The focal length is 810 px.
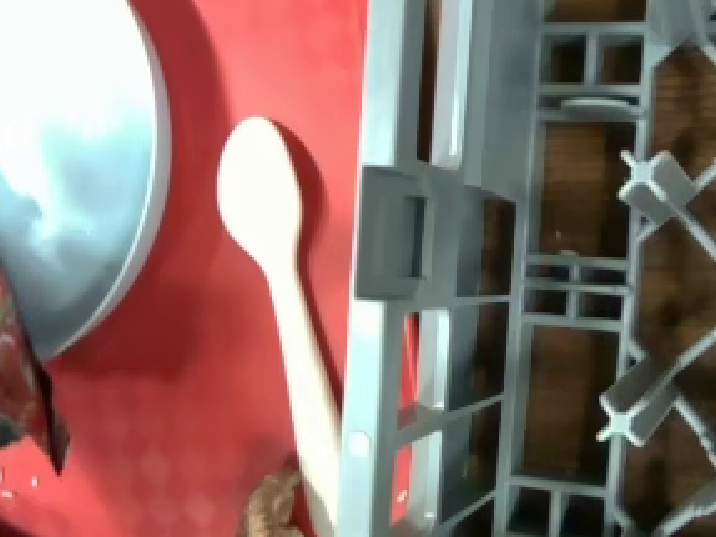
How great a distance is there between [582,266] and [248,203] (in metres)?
0.127

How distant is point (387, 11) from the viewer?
0.181 metres

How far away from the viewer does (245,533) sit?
289mm

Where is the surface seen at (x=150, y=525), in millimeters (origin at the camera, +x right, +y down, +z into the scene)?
(-81, 103, 338)

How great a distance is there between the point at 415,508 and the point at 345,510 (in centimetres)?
3.3

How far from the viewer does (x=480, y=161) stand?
21.9 centimetres

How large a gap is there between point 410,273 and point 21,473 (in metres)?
0.246

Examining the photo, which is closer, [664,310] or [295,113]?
[664,310]

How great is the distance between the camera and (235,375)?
0.320 metres

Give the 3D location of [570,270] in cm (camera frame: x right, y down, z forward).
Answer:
(6.8, 0.1, 25.1)

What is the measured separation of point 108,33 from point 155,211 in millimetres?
69

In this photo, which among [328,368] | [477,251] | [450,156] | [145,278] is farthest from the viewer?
[145,278]

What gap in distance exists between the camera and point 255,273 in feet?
1.035

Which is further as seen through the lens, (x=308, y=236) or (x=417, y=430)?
(x=308, y=236)

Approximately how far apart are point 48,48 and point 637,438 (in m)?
0.290

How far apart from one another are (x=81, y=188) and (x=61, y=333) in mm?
58

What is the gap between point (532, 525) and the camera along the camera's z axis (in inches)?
10.05

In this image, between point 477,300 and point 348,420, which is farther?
point 477,300

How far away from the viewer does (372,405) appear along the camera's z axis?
0.183 meters

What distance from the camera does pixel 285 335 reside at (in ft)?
0.997

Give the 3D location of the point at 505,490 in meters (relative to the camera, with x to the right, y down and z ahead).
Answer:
(0.047, 0.071, 0.253)

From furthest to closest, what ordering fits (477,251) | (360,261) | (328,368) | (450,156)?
(328,368) > (477,251) > (450,156) > (360,261)

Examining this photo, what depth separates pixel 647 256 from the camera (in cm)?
24.7
